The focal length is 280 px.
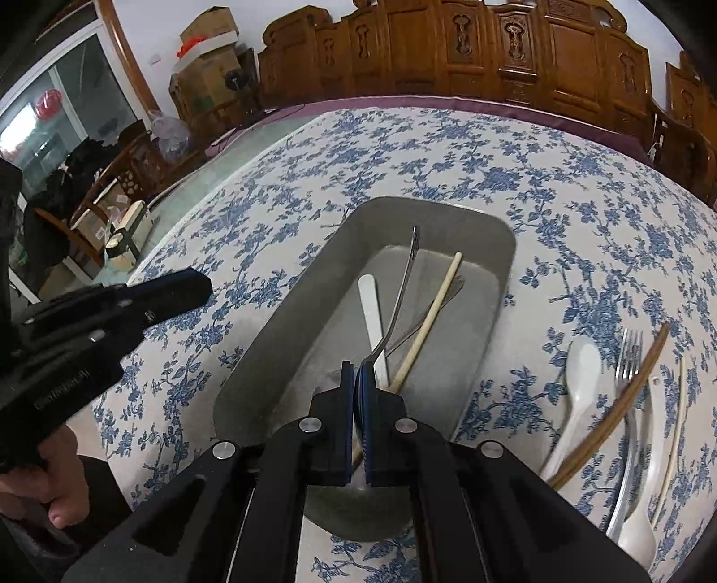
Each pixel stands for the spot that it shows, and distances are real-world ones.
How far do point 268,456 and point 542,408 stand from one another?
0.16 metres

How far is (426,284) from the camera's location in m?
0.21

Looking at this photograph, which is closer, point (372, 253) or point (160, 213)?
point (372, 253)

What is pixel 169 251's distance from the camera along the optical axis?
0.37m

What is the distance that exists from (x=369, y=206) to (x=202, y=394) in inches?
8.39

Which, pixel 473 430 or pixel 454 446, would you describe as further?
pixel 473 430

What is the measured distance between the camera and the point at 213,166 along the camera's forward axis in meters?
0.60

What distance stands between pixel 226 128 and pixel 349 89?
78.8 cm

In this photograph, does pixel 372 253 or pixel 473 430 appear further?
pixel 372 253

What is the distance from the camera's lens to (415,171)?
1.048 feet

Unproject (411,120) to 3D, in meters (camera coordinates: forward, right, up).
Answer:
(0.442, 0.106, 0.351)

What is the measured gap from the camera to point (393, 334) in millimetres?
194

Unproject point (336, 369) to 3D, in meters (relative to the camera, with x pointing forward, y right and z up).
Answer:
(0.190, -0.014, -0.047)

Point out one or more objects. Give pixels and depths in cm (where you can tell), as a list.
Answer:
- metal fork (628, 354)
- grey metal tray (278, 340): 17.3 cm
- white spoon (369, 305): 21.0 cm
- dark brown chopstick (628, 390)
- pale wooden chopstick (429, 314): 19.2 cm
- long-handled metal utensil (403, 287): 21.3 cm

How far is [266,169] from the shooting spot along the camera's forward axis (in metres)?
0.44

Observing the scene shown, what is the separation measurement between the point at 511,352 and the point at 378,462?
0.457 ft

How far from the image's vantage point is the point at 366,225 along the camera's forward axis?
0.719 feet

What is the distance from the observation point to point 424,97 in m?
0.87
